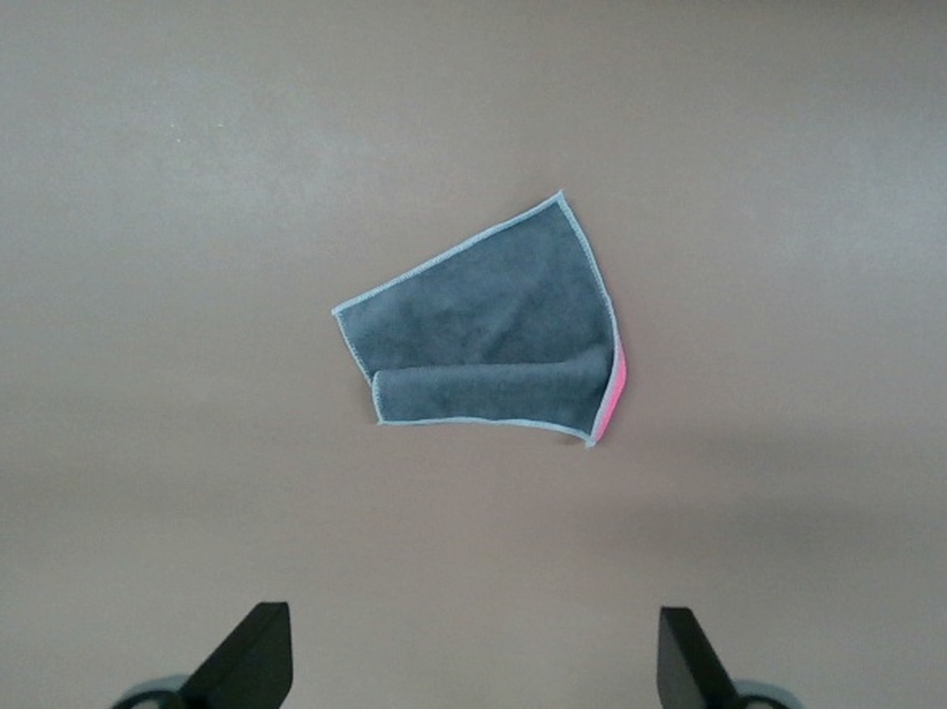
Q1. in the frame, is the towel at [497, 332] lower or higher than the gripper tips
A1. Higher.

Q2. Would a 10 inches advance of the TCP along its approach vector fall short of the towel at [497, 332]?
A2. Yes.

